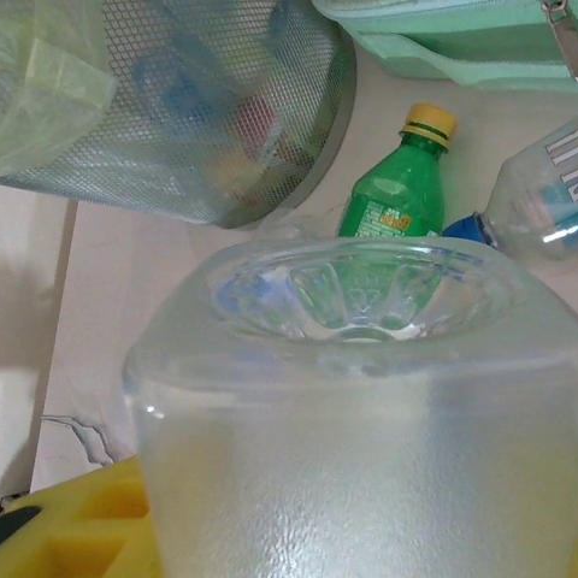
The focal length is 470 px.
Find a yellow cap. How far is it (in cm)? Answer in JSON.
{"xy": [428, 121], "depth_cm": 27.5}
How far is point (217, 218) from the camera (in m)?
0.375
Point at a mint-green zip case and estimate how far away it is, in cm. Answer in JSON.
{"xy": [548, 45], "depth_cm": 22.2}
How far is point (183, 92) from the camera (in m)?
0.243
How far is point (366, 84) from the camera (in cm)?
35.5
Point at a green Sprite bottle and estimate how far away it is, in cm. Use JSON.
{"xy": [395, 201], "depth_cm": 26.7}
